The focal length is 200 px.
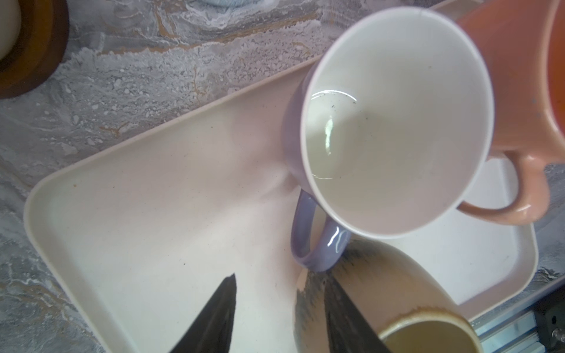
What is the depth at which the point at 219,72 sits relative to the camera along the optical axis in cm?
15.1

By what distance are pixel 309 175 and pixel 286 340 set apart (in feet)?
0.594

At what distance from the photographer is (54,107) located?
5.49 inches

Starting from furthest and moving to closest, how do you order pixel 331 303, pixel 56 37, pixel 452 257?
1. pixel 452 257
2. pixel 56 37
3. pixel 331 303

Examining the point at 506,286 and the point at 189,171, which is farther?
the point at 506,286

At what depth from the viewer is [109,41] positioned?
0.456 ft

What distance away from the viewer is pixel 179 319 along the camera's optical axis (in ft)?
0.552

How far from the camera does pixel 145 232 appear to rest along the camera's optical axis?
0.510 ft

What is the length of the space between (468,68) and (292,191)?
123 millimetres

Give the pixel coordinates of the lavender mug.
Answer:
(394, 128)

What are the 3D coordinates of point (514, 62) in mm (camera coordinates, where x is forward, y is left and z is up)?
(85, -101, 45)

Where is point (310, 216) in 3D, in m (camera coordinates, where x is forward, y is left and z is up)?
(0.142, -0.022, -0.029)

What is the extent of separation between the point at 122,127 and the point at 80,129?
2.8 centimetres

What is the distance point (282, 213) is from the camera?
169mm

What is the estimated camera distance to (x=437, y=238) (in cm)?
19.4

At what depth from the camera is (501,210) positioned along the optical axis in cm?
10.3

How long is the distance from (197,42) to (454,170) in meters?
0.178
